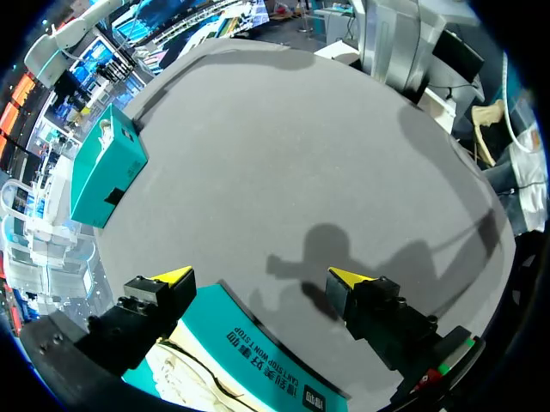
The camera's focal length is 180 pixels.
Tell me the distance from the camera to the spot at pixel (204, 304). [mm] 213 mm
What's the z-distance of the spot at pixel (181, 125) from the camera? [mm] 435 mm
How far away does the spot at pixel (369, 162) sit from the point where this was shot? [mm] 295 mm
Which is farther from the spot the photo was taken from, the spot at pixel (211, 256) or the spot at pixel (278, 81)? The spot at pixel (278, 81)
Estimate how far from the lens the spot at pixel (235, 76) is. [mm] 451 mm
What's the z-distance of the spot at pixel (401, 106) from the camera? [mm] 310 mm
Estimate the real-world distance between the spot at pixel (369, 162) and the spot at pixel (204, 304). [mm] 361 mm
